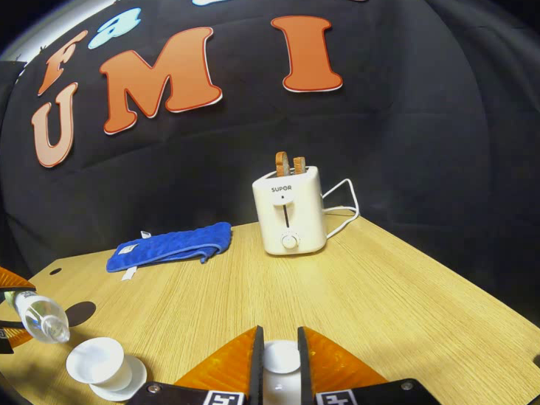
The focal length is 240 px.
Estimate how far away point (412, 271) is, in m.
0.305
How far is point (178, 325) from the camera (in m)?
0.278
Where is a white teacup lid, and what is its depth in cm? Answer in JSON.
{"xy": [281, 364], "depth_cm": 11.2}
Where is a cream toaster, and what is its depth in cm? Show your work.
Position in the image: (290, 209)
Edges: (258, 217), (322, 206)
Span in the image = √((322 − 258)² + (217 − 206)²) = 65 px
Real span ≈ 12.0 cm
Depth = focal length × real span ÷ span in the image = 240 × 12.0 ÷ 65 = 44.3 cm
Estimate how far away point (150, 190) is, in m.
0.617
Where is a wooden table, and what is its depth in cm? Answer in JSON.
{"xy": [393, 308], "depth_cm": 24.1}
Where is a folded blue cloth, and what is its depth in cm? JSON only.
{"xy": [172, 246], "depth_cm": 53.9}
